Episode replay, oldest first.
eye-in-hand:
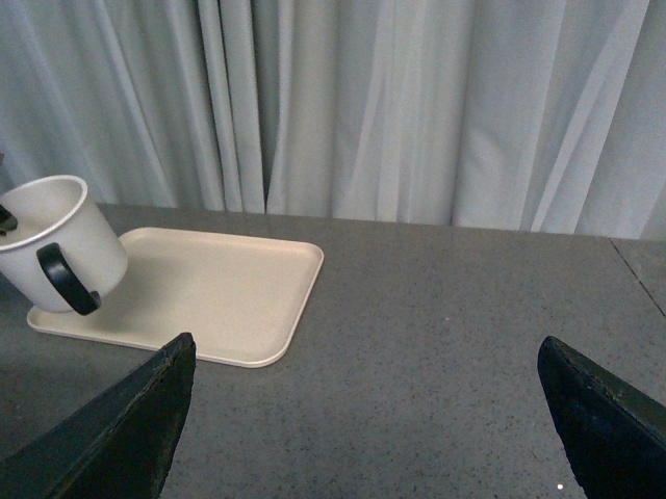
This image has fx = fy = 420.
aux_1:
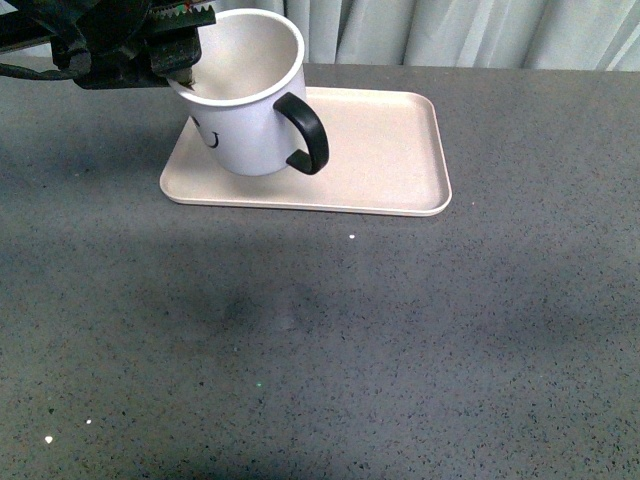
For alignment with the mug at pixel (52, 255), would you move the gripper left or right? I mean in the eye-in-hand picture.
Left

